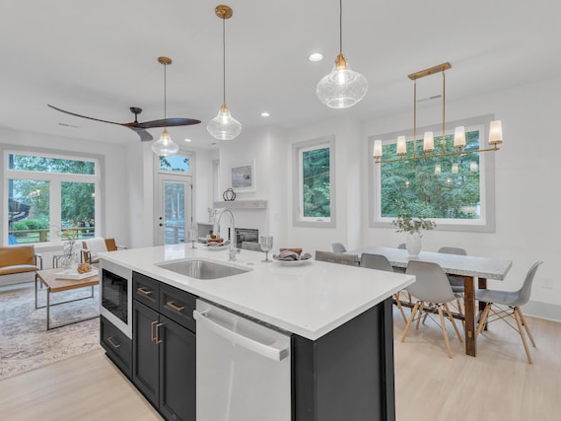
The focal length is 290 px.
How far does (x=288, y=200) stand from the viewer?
5.35 m

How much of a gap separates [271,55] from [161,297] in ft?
7.45

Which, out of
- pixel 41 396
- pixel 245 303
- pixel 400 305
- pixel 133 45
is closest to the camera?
pixel 245 303

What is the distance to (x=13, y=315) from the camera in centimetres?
356

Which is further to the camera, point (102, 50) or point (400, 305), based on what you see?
point (400, 305)

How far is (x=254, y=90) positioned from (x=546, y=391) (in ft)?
12.4

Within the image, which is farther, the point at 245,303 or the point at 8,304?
the point at 8,304

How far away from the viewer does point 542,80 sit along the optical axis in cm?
334

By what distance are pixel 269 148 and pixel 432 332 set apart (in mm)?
3530

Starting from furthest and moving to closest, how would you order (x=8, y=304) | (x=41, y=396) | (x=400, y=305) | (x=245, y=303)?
(x=8, y=304)
(x=400, y=305)
(x=41, y=396)
(x=245, y=303)

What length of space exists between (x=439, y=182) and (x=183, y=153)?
5.17 meters

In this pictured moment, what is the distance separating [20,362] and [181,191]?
4567 millimetres

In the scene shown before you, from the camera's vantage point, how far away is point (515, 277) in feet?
11.7

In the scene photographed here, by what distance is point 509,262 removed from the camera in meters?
2.79

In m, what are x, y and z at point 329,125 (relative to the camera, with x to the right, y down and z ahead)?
(0.79, -1.37, 4.75)

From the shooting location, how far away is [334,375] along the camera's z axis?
117 cm

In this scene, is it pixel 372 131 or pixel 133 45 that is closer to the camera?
pixel 133 45

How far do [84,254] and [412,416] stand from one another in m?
5.12

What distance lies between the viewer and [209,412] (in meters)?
1.40

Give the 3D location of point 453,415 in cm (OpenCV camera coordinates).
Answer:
(107, 128, 184)

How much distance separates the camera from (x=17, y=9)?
2.05 meters

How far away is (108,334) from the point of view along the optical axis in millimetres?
2446

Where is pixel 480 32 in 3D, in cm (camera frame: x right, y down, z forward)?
(162, -145, 239)
